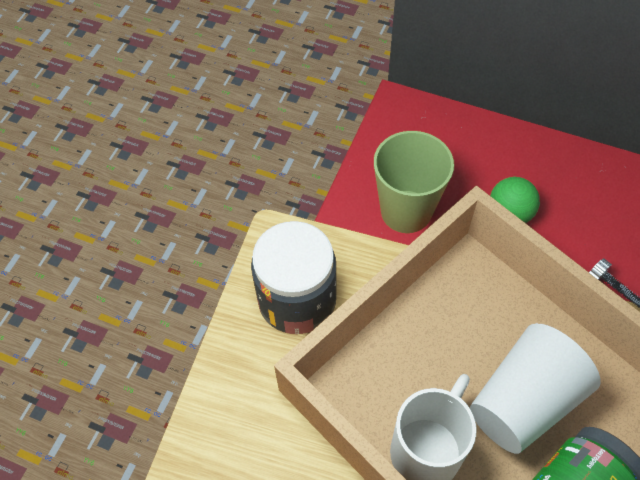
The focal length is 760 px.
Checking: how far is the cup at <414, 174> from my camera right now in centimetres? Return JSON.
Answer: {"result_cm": 89.6}
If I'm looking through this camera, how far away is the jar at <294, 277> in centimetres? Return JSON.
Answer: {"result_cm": 75.0}
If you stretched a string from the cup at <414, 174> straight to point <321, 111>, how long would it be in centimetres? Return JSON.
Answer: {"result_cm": 132.7}
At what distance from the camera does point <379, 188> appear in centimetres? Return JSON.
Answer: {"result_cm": 83.8}
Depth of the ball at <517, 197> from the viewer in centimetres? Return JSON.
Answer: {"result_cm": 85.4}
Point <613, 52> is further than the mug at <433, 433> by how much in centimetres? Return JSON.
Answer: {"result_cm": 14.6}
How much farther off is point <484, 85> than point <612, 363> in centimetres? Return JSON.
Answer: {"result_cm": 23.7}
